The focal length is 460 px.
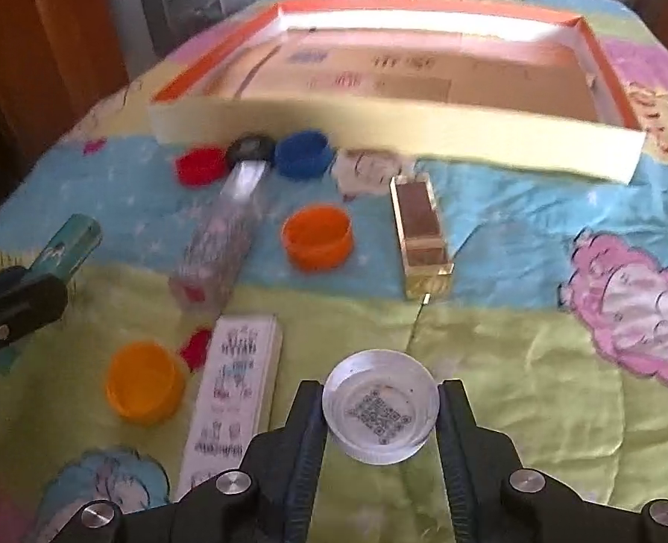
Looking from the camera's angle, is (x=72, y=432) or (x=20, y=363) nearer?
(x=72, y=432)

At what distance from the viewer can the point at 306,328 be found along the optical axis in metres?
0.175

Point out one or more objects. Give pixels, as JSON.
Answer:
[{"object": "clear white bottle cap", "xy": [380, 414]}]

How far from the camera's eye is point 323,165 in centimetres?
23.8

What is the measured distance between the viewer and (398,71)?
308 mm

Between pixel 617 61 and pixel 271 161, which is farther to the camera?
pixel 617 61

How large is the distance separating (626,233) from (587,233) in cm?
2.1

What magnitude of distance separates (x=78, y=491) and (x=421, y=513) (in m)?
0.123

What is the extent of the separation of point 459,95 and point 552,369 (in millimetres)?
202

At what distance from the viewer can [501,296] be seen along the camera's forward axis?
0.562 feet

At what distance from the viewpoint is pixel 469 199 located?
21.2 cm

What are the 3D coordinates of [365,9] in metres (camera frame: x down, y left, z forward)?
(-0.252, -0.025, 0.391)

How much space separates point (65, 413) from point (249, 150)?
0.547 feet

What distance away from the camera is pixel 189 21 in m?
1.879

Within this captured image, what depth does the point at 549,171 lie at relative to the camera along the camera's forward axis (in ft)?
0.721

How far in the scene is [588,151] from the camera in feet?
0.673

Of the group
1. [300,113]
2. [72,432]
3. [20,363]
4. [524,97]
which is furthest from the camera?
[524,97]

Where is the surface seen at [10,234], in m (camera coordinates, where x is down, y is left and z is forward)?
(-0.024, 0.216, 0.249)
